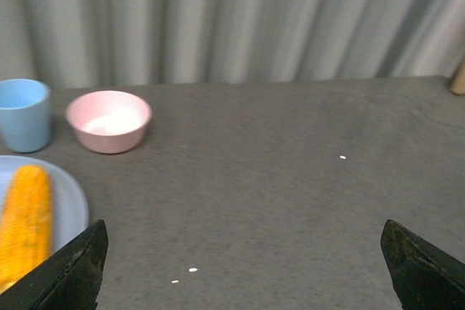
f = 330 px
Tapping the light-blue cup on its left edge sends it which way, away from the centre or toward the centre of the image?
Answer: toward the centre
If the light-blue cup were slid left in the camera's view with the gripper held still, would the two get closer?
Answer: no
